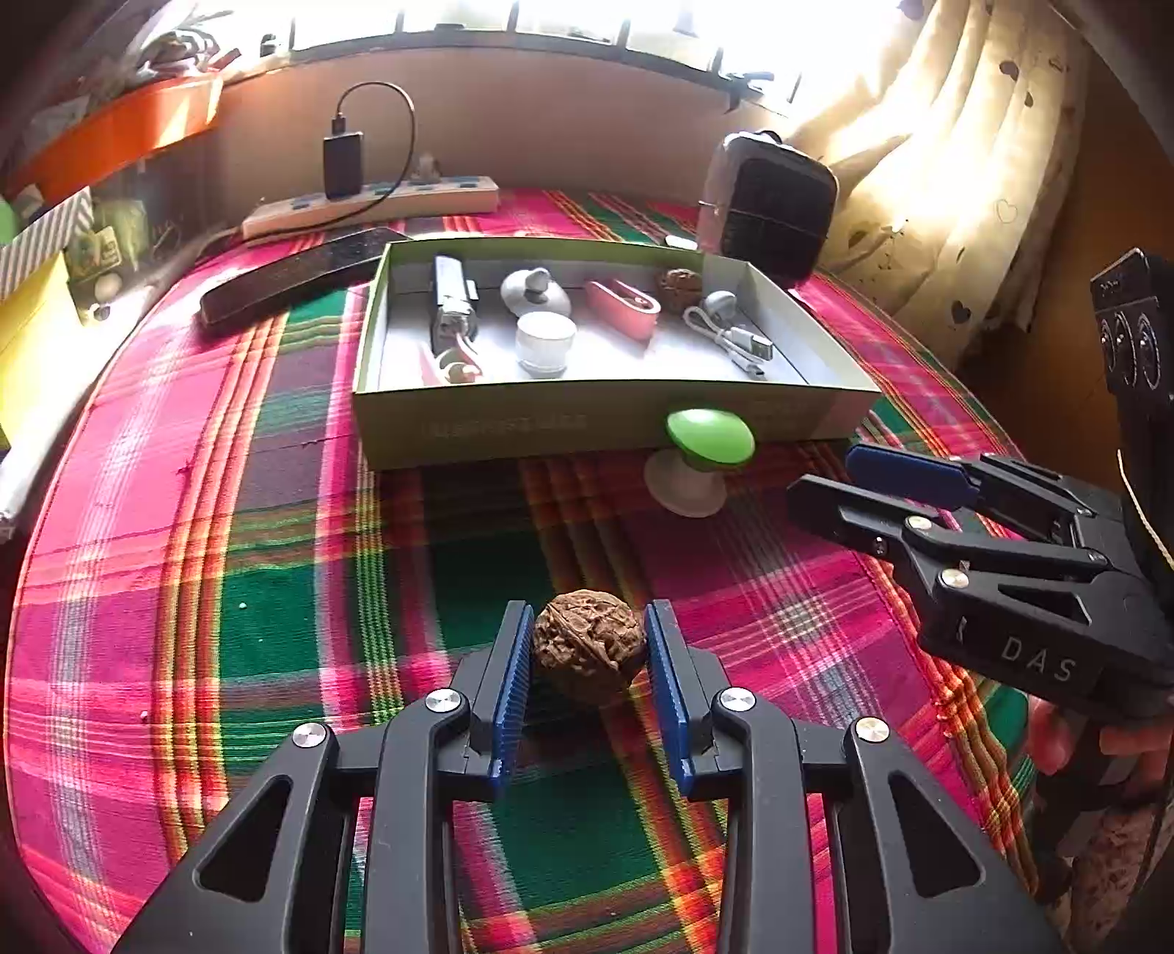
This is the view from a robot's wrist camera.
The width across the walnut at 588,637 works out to 2.8 centimetres.
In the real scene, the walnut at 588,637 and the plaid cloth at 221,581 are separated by 12.2 centimetres, point to point.
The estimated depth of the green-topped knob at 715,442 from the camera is 14.7 centimetres.
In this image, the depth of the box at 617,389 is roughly 14.9 centimetres.
